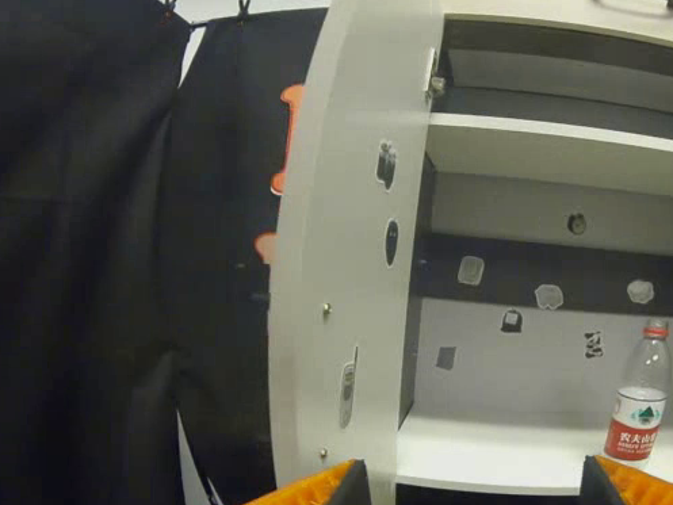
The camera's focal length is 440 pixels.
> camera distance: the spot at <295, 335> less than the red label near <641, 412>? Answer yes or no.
yes
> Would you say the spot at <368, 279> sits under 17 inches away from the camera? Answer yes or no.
yes
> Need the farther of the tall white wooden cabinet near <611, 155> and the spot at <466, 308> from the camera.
spot at <466, 308>
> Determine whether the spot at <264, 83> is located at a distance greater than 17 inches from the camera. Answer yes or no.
yes
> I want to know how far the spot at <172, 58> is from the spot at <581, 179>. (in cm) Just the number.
104.4
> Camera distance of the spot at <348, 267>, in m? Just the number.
0.258
